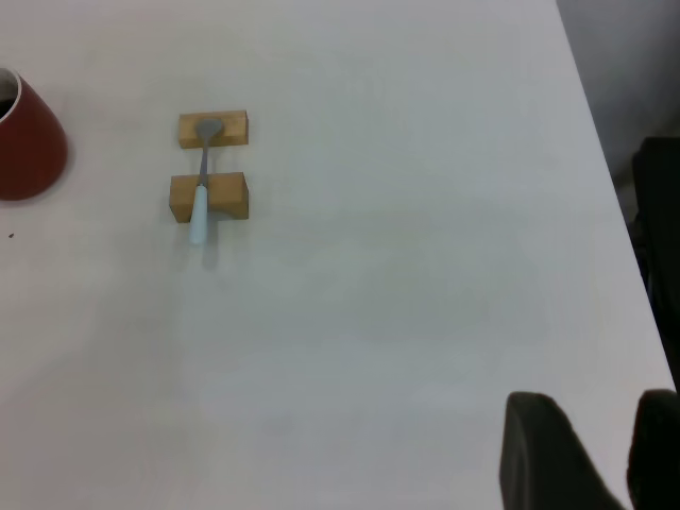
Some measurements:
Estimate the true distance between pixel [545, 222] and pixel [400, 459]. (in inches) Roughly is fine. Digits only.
10
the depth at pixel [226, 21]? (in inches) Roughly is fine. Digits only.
28
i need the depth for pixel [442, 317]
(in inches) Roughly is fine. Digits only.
21
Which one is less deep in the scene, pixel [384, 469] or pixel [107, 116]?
pixel [384, 469]
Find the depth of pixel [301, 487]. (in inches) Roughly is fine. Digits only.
19
